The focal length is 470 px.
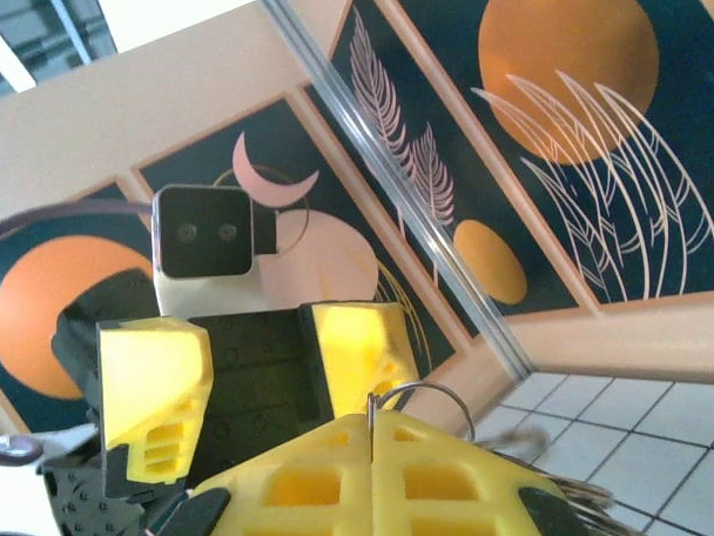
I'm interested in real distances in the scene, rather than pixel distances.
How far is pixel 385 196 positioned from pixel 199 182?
13.99 inches

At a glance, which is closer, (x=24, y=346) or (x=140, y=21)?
(x=24, y=346)

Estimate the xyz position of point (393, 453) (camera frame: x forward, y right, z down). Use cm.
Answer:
(7.3, 0.6, 2.9)

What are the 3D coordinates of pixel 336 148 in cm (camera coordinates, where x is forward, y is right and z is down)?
(91.9, -4.0, -23.6)

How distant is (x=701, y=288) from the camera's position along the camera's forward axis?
52.3 cm

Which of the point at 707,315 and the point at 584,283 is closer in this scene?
the point at 707,315

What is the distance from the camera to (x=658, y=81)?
44.0 centimetres

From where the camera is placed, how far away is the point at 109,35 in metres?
2.658

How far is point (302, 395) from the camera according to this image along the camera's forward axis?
211 millimetres

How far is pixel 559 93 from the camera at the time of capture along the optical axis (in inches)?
21.04

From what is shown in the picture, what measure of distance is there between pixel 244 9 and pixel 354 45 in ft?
0.840

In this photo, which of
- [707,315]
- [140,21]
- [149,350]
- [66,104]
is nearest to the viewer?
[149,350]

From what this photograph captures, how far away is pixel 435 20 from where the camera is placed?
62.9cm

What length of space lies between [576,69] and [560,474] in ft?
1.588

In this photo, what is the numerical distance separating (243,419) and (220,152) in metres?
0.744

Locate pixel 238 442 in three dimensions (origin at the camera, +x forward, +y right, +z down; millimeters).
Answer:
(191, -48, 72)

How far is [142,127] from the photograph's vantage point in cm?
82.1

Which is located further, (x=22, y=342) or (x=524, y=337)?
(x=524, y=337)

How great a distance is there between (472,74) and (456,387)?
57.1 centimetres

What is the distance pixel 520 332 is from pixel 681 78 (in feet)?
1.830

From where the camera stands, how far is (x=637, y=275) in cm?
58.7

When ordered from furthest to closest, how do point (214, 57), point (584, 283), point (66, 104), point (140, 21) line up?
point (140, 21), point (214, 57), point (66, 104), point (584, 283)

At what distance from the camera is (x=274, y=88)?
90.1cm
